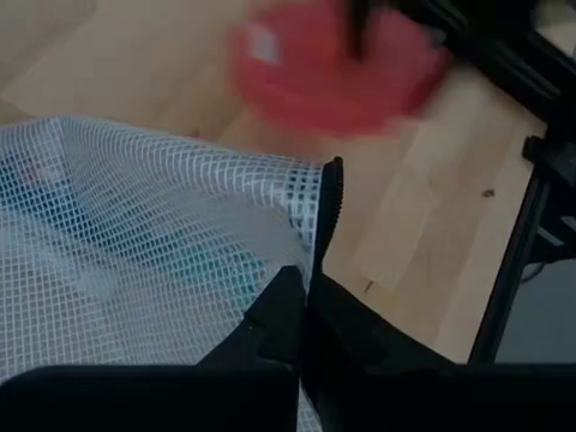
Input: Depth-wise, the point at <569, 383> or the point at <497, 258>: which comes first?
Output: the point at <569, 383>
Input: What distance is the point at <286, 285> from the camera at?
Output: 94 mm
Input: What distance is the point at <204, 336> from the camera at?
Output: 199 mm
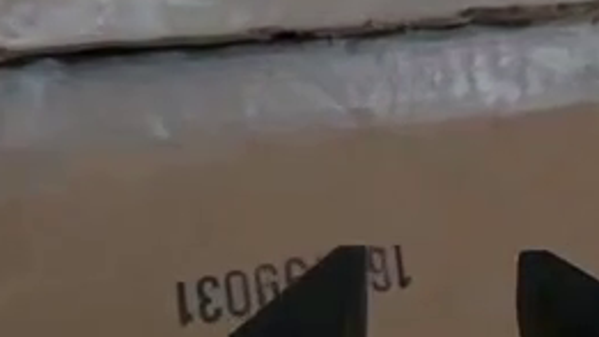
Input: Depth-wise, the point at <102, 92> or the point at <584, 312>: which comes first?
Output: the point at <584, 312>
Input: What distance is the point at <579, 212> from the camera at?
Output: 228 mm
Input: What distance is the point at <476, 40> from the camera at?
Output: 241 mm
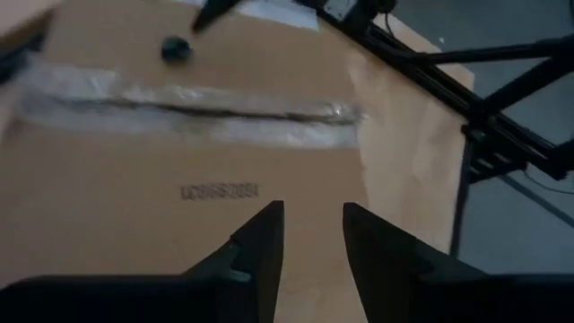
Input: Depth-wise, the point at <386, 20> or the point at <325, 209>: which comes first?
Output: the point at <325, 209>
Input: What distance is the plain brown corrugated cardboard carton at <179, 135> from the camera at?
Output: 258 mm
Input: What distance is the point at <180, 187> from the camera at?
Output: 243 mm
